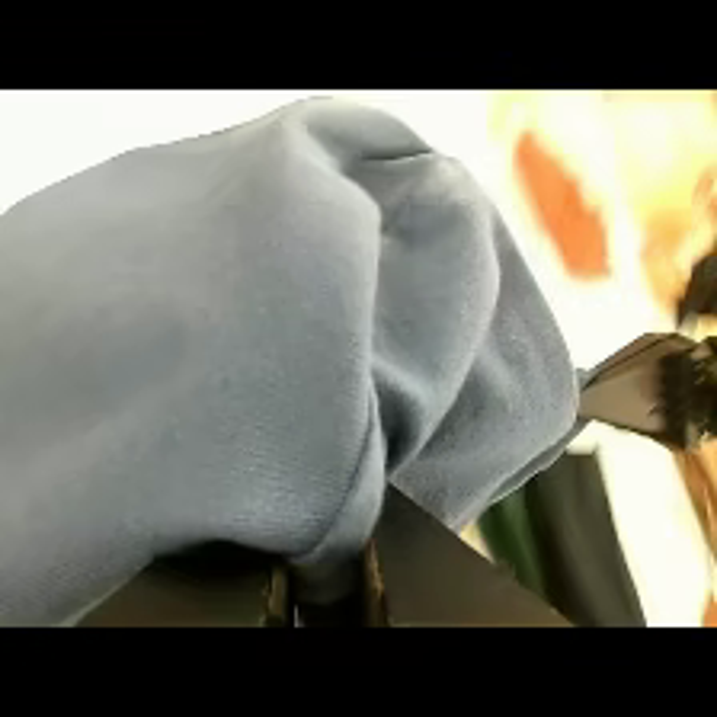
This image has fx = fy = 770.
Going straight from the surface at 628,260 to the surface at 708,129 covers 22 cm.
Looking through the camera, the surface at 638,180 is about 110 cm away.
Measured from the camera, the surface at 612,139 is 111 cm away.
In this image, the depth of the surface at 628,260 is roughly 108 cm.
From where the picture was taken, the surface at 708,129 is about 108 cm away.
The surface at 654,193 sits 109 cm from the camera.
